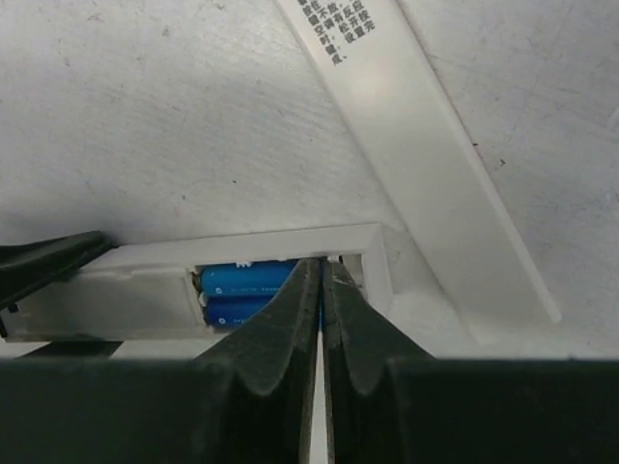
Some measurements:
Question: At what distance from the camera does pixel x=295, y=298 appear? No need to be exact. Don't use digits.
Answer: Eleven centimetres.

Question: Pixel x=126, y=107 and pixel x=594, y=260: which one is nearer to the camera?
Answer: Pixel x=594, y=260.

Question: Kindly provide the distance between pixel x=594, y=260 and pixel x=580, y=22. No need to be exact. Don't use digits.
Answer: Seven centimetres.

